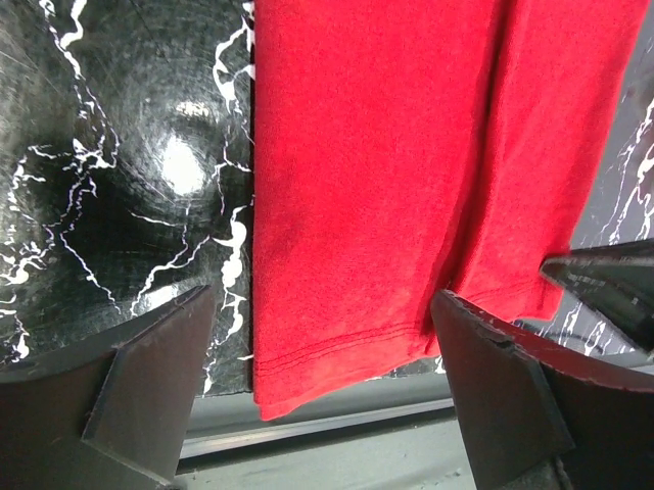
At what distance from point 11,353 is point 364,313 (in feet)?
0.48

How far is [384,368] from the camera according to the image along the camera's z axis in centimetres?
23.3

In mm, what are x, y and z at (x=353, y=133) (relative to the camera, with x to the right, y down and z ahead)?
(10, -49, 168)

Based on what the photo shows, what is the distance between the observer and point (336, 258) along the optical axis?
186 mm

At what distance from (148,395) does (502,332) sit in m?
0.09

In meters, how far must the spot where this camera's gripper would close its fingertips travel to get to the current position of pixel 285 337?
0.05

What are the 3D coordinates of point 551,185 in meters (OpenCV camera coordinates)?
(0.140, -0.040, 0.248)

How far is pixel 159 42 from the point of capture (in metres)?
0.13

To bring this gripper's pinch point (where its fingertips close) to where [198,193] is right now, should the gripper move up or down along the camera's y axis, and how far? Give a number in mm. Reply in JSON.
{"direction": "up", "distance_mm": 40}

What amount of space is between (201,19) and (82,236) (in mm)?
83

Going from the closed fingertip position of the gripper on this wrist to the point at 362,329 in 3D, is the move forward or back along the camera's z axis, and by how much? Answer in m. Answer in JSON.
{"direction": "forward", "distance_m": 0.063}

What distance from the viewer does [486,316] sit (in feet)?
0.37

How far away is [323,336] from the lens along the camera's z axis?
20.0 cm

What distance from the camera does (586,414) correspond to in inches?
2.47

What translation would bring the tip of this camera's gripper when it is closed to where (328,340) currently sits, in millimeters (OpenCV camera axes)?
(2, 27, 53)

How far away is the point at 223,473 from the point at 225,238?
12.9cm

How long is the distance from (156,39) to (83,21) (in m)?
0.02

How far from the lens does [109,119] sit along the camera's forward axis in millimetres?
127

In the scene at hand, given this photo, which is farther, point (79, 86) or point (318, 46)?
point (318, 46)

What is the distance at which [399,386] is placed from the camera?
25.8 centimetres

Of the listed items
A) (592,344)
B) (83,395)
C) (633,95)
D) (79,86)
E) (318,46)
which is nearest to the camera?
(83,395)

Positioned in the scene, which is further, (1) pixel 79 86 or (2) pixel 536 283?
(2) pixel 536 283

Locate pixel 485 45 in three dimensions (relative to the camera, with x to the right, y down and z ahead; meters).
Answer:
(0.074, -0.095, 0.185)

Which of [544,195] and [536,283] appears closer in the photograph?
[544,195]

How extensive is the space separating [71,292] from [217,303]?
0.05 meters

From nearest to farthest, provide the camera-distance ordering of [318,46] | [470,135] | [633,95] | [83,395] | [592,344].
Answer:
[83,395]
[318,46]
[470,135]
[633,95]
[592,344]

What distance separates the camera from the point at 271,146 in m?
0.15
